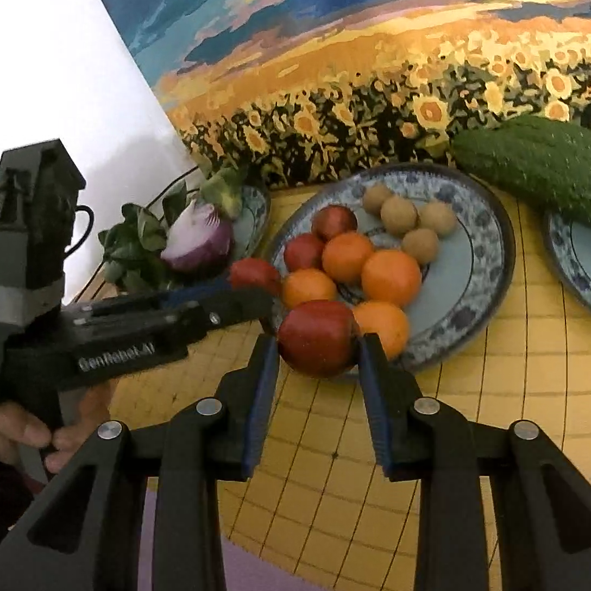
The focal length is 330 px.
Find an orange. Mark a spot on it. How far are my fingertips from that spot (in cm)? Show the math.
Where the fingertips would meet: pixel (323, 348), depth ≈ 12.9 cm
Orange: pixel (345, 253), depth ≈ 20.2 cm
Forward = object depth − fingertip depth = 20.2 − 12.9 = 7.3 cm
Right of the fingertips ≈ 1.4 cm
Down from the fingertips ≈ -3.8 cm
Straight-line distance = √(forward² + right² + down²) = √(7.3² + 1.4² + (-3.8)²) = 8.3 cm
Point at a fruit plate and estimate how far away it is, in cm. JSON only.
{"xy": [469, 278], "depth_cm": 18.3}
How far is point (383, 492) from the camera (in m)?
0.13
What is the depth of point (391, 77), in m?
0.22
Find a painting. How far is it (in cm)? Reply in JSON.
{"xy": [308, 38], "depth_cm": 21.8}
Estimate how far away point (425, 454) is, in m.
0.06
